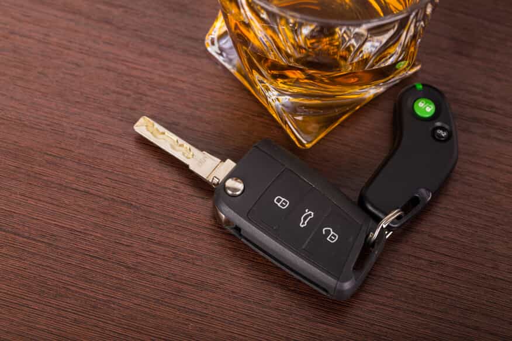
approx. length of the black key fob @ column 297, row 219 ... 7 centimetres
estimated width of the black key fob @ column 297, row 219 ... 4 centimetres
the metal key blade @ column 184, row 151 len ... 5 centimetres
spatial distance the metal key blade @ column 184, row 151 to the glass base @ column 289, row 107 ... 5 centimetres
